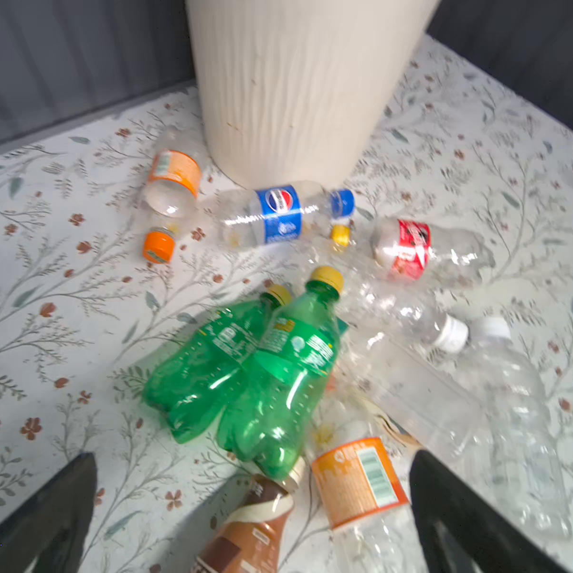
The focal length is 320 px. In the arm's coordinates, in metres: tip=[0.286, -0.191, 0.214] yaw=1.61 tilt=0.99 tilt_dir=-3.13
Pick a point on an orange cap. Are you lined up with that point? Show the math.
Orange cap: pixel (160, 241)
Spot straight below the gripper: (239, 483)
Gap right in the picture ≈ -0.079 m
Gap up in the picture ≈ 0.194 m
Picture right, in the arm's axes = (cos(yaw), sin(yaw)) = (cos(1.61), sin(1.61)) = (-0.039, 0.999)
Picture up, in the arm's axes = (-sin(yaw), cos(yaw)) = (-0.999, -0.039)
Move = gap right × picture right + gap up × picture up = -0.079 × (-0.039, 0.999) + 0.194 × (-0.999, -0.039) = (-0.191, -0.086) m
Target = tip + move = (0.286, -0.191) + (-0.191, -0.086) = (0.095, -0.277) m
Length of the move = √((-0.191)² + (-0.086)²) = 0.209 m
Lined up (within 0.02 m)? 0.209 ≥ 0.02, so no
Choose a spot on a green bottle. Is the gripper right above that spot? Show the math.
Green bottle: pixel (192, 385)
Spot straight below the gripper: (239, 483)
Gap right in the picture ≈ -0.039 m
Gap up in the picture ≈ 0.065 m
Picture right, in the arm's axes = (cos(yaw), sin(yaw)) = (cos(1.61), sin(1.61)) = (-0.039, 0.999)
Picture up, in the arm's axes = (-sin(yaw), cos(yaw)) = (-0.999, -0.039)
Move = gap right × picture right + gap up × picture up = -0.039 × (-0.039, 0.999) + 0.065 × (-0.999, -0.039) = (-0.063, -0.041) m
Target = tip + move = (0.286, -0.191) + (-0.063, -0.041) = (0.223, -0.232) m
Length of the move = √((-0.063)² + (-0.041)²) = 0.075 m
Lined up (within 0.02 m)? 0.075 ≥ 0.02, so no
